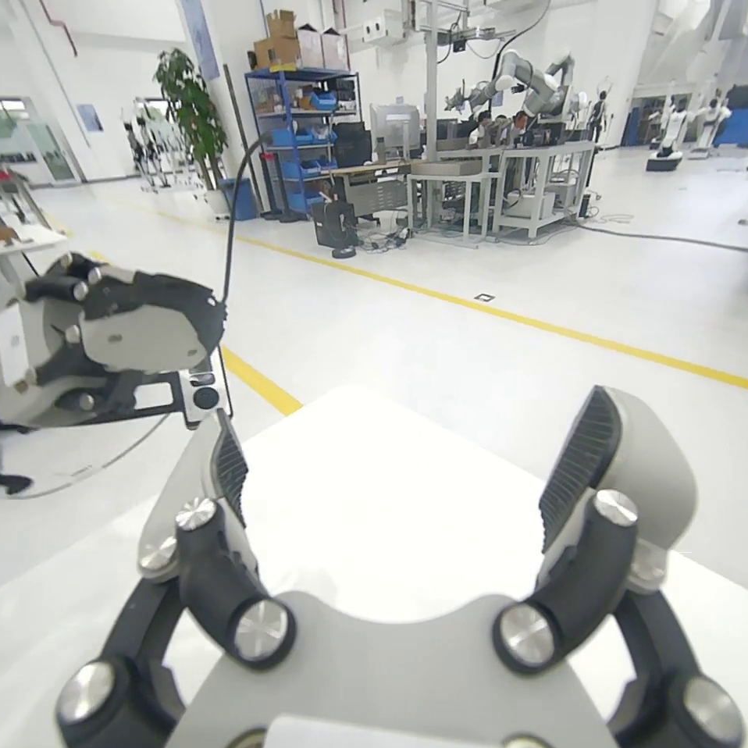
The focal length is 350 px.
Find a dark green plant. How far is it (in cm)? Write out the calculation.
Pixel: (191, 107)
Endpoints: (176, 124), (216, 108)
Apparent size = sqrt((216 - 176)^2 + (124 - 108)^2) = 43 px
Physical size: about 52.4 cm
Distance = focal length * physical size / apparent size = 350 * 52.4 / 43 = 426.5 cm
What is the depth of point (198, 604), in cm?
6.4
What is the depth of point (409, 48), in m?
4.265
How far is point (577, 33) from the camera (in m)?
4.648
